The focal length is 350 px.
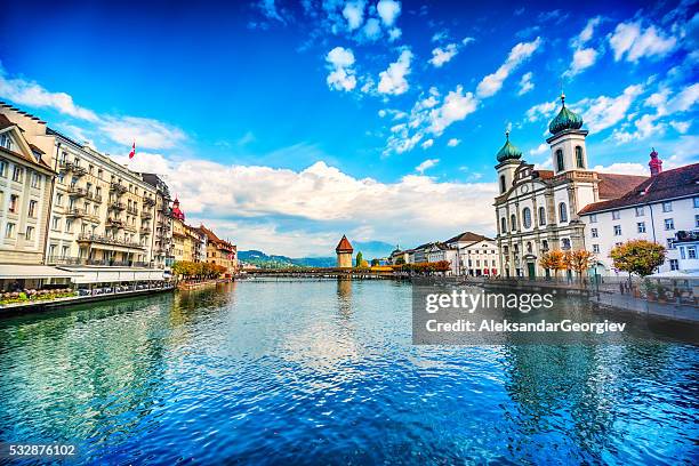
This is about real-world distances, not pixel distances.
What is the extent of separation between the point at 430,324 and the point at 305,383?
16.9 m

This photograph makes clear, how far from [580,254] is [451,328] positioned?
3551cm

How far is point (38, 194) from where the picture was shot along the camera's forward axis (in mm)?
37688

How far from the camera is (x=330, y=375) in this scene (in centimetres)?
1538

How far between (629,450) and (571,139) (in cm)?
7124

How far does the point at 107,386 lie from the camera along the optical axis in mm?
13609

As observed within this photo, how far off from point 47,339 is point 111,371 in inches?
373

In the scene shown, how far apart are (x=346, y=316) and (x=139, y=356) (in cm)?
1907

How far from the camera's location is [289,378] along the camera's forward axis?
1483cm

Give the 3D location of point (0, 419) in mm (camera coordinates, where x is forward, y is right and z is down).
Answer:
(10477, -10542, 5642)

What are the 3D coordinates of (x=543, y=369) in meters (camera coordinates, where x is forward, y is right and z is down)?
(15.73, 8.78, 6.19)

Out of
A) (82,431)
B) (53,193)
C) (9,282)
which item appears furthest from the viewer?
(53,193)

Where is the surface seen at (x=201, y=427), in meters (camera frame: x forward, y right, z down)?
(10.24, -4.37, 5.75)

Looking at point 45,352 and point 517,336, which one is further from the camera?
point 517,336

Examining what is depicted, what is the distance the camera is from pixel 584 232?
60.2m

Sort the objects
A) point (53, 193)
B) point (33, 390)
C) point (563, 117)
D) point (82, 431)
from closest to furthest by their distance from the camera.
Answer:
1. point (82, 431)
2. point (33, 390)
3. point (53, 193)
4. point (563, 117)

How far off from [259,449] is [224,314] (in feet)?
91.1

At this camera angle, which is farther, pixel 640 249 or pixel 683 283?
pixel 640 249

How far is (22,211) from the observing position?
116ft

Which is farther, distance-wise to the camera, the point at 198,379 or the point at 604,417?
the point at 198,379

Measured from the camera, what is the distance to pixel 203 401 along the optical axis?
12.2m

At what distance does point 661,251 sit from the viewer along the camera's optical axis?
3509cm

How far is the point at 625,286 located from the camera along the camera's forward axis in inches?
1471
